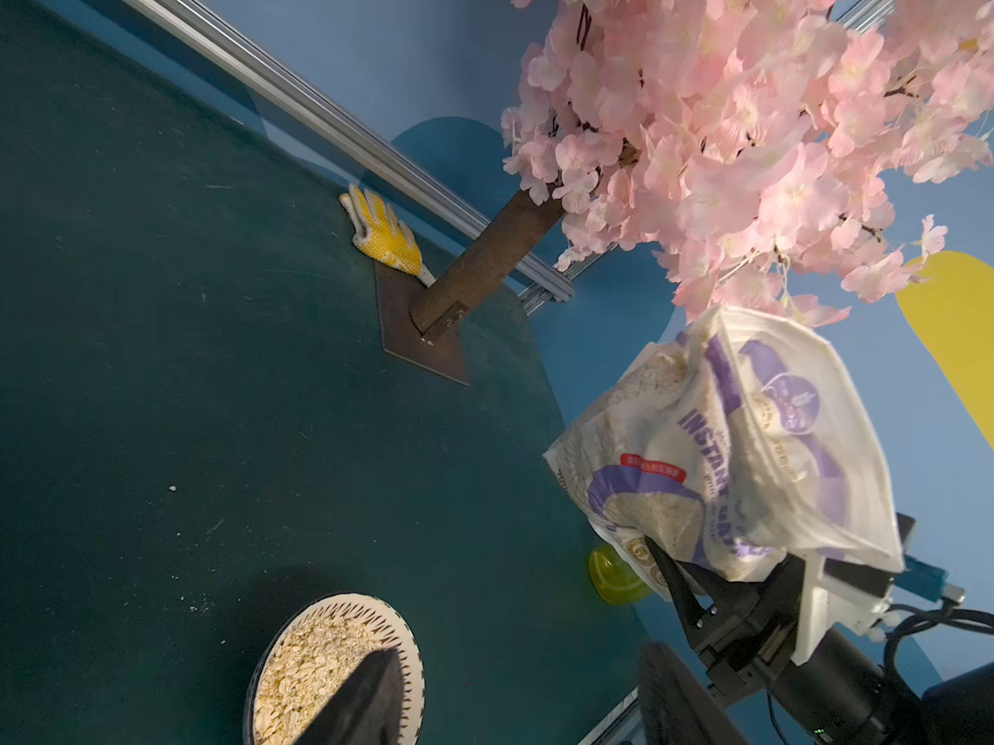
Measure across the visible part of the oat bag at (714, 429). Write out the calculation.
Physical size ≈ 13.2 cm
Edges: (702, 315), (732, 580)
Apparent size = √((732 − 702)² + (580 − 315)²) = 267 px
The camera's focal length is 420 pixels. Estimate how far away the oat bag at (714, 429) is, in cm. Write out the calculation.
Depth = focal length × physical size ÷ apparent size = 420 × 13.2 ÷ 267 = 20.8 cm
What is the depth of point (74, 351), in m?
0.270
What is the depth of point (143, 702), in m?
0.228
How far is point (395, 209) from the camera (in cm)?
59.7
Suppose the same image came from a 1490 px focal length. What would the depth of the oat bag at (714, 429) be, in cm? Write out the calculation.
Depth = focal length × physical size ÷ apparent size = 1490 × 13.2 ÷ 267 = 73.7 cm
